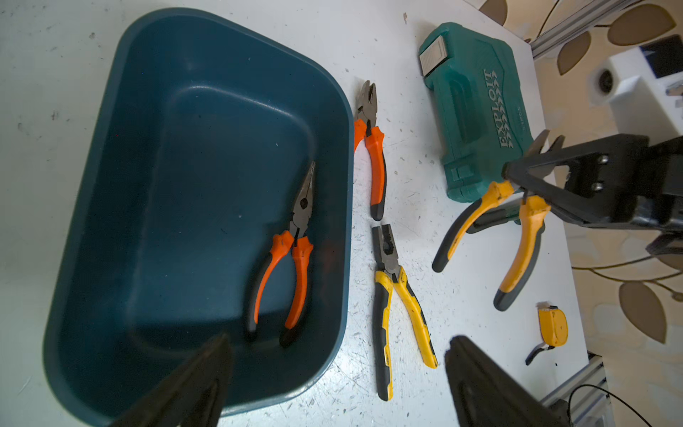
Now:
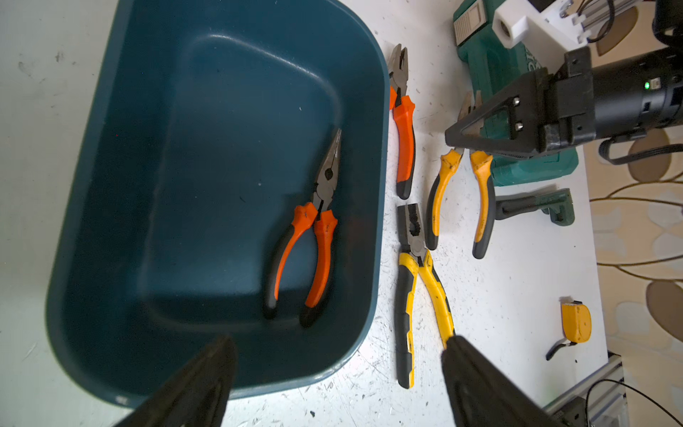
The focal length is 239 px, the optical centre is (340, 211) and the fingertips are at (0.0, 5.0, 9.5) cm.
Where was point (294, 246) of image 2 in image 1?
[273, 272]
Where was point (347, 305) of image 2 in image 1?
[323, 324]
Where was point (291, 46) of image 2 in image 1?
[266, 91]
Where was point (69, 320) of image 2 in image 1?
[64, 353]
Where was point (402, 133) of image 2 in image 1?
[374, 160]
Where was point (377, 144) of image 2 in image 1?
[344, 177]
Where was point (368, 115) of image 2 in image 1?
[337, 148]
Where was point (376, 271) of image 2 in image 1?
[345, 293]
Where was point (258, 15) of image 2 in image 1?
[234, 69]
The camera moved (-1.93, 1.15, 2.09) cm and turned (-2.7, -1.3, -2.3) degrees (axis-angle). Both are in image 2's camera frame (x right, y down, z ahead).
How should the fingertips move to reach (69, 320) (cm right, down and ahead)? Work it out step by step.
In image 1: (64, 353)
Lens distortion: small
Without the rotation = (64, 353) rotated by (2.7, 1.3, 2.3) degrees = (78, 324)
Parallax in x = 78 - 69 = 9 px, too small to triangulate
Estimated depth ≈ 10.0 cm
Right of the camera ≈ -11.4 cm
Down from the camera ≈ 4.3 cm
Offset = (right, down, depth) - fingertips = (-11.4, 4.3, 10.0) - (0.0, 5.0, 9.5) = (-11.4, -0.7, 0.5) cm
Is that point where the fingertips would close? no
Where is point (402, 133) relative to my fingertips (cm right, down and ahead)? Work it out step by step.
In image 1: (374, 160)
Lens distortion: small
Without the rotation = (374, 160) rotated by (2.7, 1.3, 2.3) degrees = (382, 149)
Parallax in x = 382 - 402 = -20 px
Pixels from centre = 382 - 340 = 42 px
Depth = (focal length · move right - pixels from centre · move ahead) / parallax = (239 · (-1.93) - 42 · 2.09) / (-20) = (-461.27 - 87.78) / (-20) = -549.05 / (-20) = 27.5 cm
Right of the camera ≈ 7.2 cm
Down from the camera ≈ -8.4 cm
Offset = (right, down, depth) - fingertips = (7.2, -8.4, 27.5) - (0.0, 5.0, 9.5) = (7.2, -13.4, 18.0) cm
Is that point where the fingertips would close? no
